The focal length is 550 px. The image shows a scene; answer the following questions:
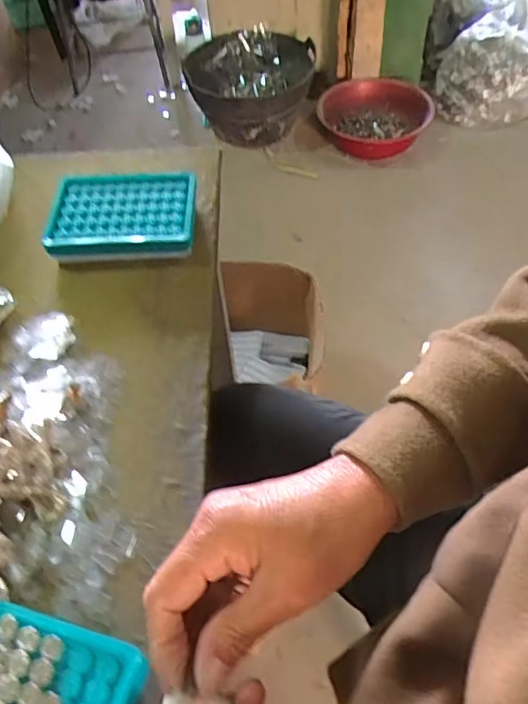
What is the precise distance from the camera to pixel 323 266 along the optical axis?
1481 millimetres

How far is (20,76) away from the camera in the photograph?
1817mm

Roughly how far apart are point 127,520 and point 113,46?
2.309 m

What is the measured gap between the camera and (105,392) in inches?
16.37

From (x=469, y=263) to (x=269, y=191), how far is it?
2.041 feet

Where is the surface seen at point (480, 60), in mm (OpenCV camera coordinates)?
(663, -890, 1677)

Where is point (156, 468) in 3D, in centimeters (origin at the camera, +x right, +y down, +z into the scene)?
(-7.3, 8.0, 37.8)

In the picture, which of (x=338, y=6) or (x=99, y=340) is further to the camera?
(x=338, y=6)

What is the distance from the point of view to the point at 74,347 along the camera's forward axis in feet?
1.443

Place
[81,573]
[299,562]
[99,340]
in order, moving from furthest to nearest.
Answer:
[99,340] > [81,573] > [299,562]

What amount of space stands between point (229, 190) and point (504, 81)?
0.889 metres

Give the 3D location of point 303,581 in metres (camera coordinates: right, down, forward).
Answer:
(0.018, 0.103, 0.246)

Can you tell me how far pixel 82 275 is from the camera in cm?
49.2

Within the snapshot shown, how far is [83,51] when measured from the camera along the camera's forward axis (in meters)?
1.848

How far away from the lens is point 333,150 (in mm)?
1762

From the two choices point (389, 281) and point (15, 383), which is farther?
point (389, 281)

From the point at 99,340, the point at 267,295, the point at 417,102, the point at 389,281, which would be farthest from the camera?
the point at 417,102

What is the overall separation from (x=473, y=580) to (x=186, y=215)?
0.370 m

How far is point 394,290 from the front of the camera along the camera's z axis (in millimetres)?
1514

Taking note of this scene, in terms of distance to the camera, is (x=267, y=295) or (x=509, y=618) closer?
(x=509, y=618)

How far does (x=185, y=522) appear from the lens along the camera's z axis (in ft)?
1.172

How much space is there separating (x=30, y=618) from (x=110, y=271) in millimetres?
289

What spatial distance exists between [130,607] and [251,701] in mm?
109
